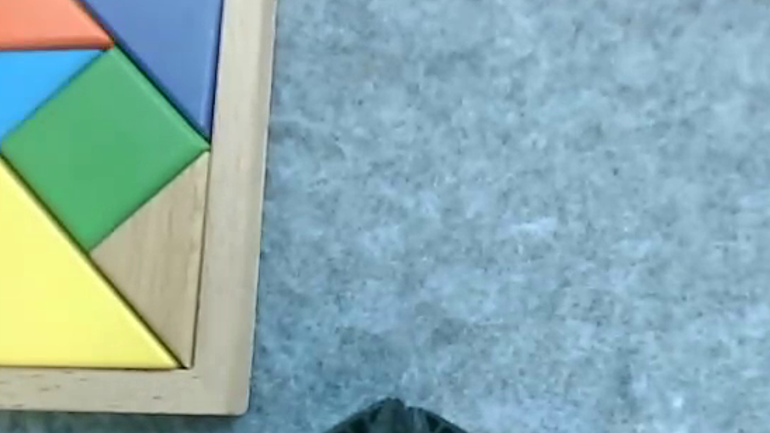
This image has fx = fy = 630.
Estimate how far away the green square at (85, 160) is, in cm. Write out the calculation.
Real size ≈ 3.5 cm
Edges: (40, 200), (162, 94)
Apparent size = √((162 - 40)² + (200 - 94)²) = 162 px
Distance = focal length · real size / apparent size = 630 · 3.5 / 162 = 13.6 cm
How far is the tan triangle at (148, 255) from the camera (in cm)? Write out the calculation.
Real size ≈ 2.3 cm
Edges: (93, 251), (199, 260)
Apparent size = √((199 - 93)² + (260 - 251)²) = 106 px
Distance = focal length · real size / apparent size = 630 · 2.3 / 106 = 13.7 cm
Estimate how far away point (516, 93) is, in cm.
14.9
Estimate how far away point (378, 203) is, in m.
0.147
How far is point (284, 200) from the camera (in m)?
0.148
